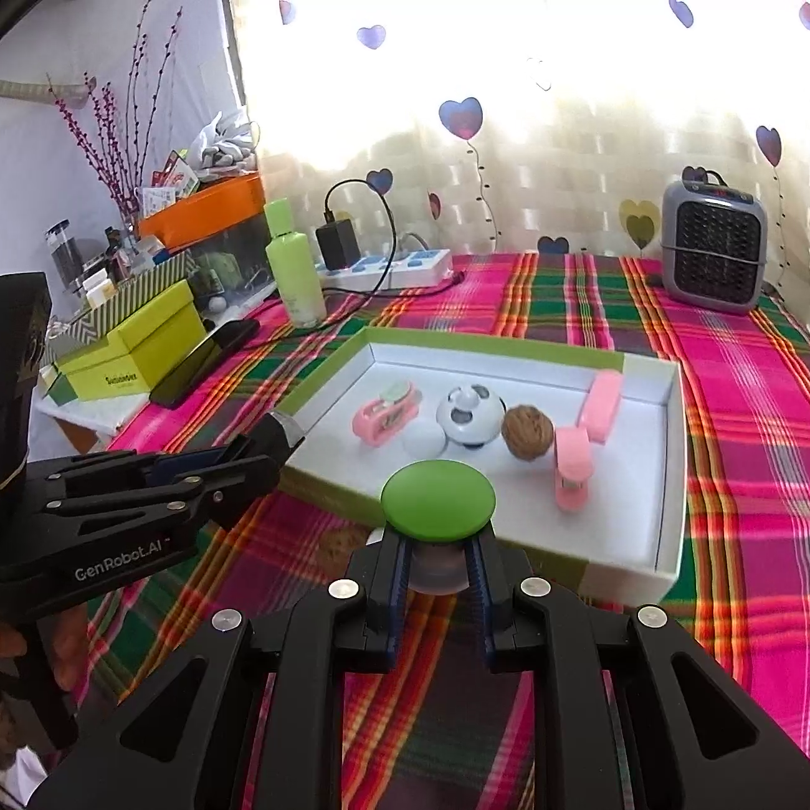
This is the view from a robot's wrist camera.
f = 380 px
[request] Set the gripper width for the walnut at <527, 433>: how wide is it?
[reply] 2.8 cm
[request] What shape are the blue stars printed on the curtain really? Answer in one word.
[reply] Hearts
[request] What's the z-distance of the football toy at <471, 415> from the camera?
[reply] 22.9 cm
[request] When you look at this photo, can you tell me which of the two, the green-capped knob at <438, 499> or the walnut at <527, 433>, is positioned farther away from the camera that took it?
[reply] The walnut
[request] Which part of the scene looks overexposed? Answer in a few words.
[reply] The top of the curtain.
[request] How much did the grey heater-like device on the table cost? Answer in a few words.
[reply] Can't tell from the photo.
